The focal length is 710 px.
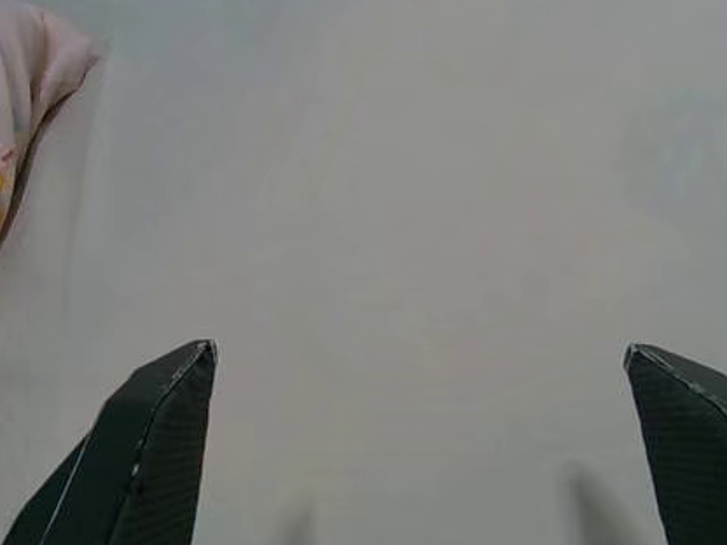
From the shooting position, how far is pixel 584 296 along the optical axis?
0.693 feet

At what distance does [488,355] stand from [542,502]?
4.9 cm

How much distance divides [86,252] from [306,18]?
196mm

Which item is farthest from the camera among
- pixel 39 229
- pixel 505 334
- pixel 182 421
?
pixel 39 229

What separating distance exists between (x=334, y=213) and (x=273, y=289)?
41 millimetres

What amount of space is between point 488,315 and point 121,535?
16.4 centimetres

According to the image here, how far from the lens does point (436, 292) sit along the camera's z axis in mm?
238

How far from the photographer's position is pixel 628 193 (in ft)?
0.758

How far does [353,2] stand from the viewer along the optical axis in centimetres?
42.4

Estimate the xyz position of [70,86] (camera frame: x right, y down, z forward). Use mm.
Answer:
(-209, -133, 505)

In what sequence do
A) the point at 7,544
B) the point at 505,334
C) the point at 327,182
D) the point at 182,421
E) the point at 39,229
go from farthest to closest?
1. the point at 39,229
2. the point at 327,182
3. the point at 505,334
4. the point at 182,421
5. the point at 7,544

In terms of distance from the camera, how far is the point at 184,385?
3.74 inches

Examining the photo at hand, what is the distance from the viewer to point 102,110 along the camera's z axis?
0.483 metres

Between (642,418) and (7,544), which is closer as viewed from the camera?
(7,544)

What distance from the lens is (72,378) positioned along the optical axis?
29.9 centimetres

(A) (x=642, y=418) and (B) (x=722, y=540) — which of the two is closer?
(B) (x=722, y=540)

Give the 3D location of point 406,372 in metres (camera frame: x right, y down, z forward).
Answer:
(0.013, 0.031, 0.221)

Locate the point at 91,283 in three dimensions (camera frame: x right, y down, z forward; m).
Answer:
(-0.132, 0.005, 0.344)

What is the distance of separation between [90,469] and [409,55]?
0.313 m

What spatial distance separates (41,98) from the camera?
1.552 feet

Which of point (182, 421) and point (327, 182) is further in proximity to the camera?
point (327, 182)

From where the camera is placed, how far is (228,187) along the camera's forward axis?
0.346 metres

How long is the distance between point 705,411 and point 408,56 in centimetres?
29.6
